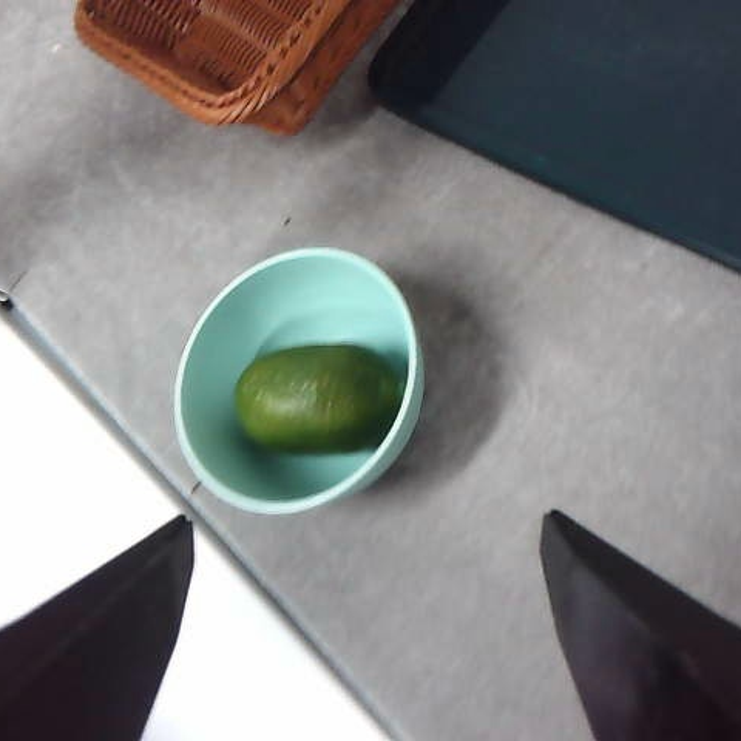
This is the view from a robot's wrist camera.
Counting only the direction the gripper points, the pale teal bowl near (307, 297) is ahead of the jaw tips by 23.5 centimeters.
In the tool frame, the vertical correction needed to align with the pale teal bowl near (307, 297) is 2.1 centimeters down.
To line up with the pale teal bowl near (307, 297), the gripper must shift left.
